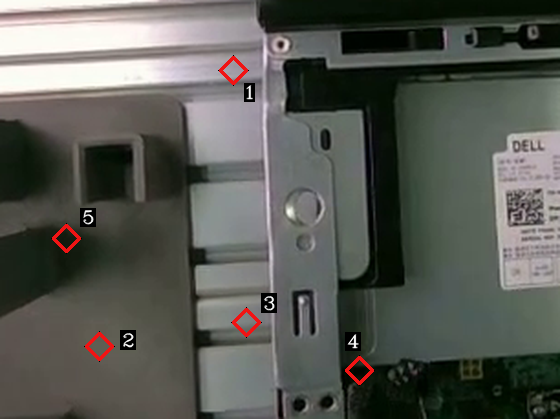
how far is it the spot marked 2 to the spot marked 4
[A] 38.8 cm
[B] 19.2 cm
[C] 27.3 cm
B
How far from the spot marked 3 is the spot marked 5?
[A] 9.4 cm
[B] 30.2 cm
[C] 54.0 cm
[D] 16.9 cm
A
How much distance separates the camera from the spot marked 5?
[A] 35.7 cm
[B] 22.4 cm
A
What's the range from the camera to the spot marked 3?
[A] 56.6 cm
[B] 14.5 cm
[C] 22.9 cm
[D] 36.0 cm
D
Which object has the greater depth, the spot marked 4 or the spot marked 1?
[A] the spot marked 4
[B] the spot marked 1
B
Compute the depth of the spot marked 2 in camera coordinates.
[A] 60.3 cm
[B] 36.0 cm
B
